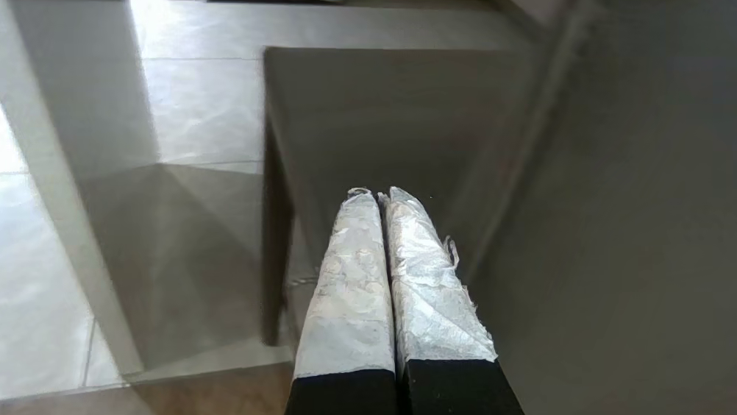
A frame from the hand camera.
Query: What depth would a depth sensor at the camera report for pixel column 170, row 80?
Result: 151.6 centimeters.
Query: What depth would a depth sensor at the camera report for pixel column 287, row 32?
Result: 190.9 centimeters.
Query: What depth would a depth sensor at the camera report for pixel column 31, row 123?
Result: 44.9 centimeters.
